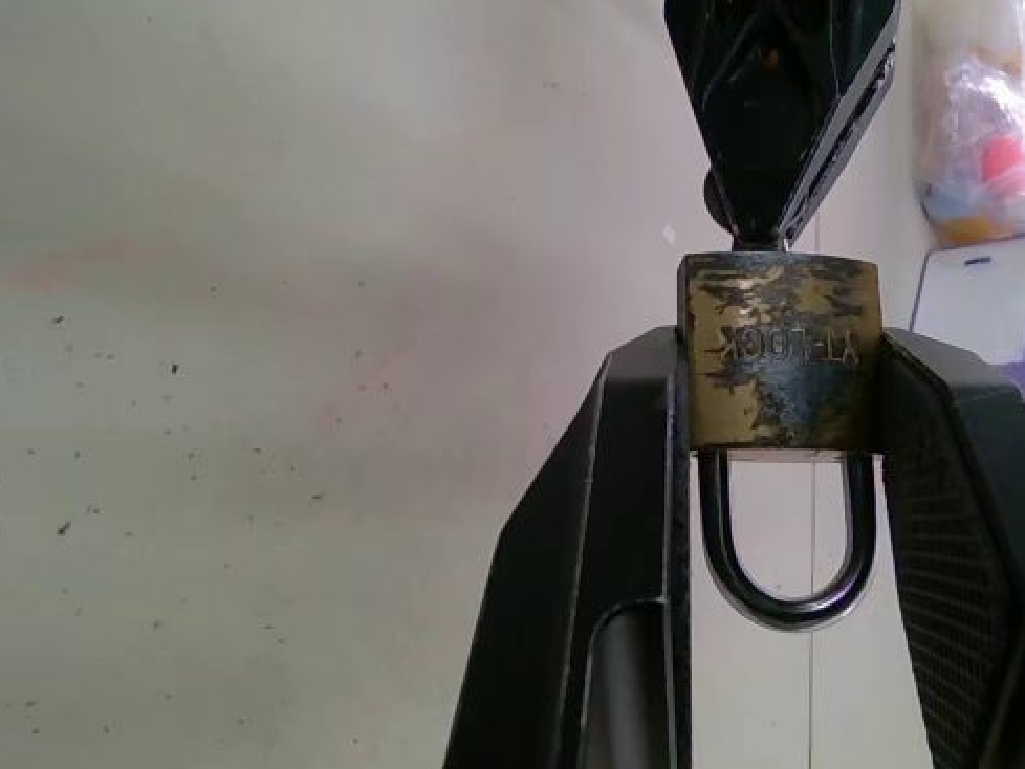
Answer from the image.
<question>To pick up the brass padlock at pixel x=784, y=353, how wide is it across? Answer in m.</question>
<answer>0.023 metres</answer>
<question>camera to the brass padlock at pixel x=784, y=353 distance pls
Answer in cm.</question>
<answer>9.6 centimetres</answer>
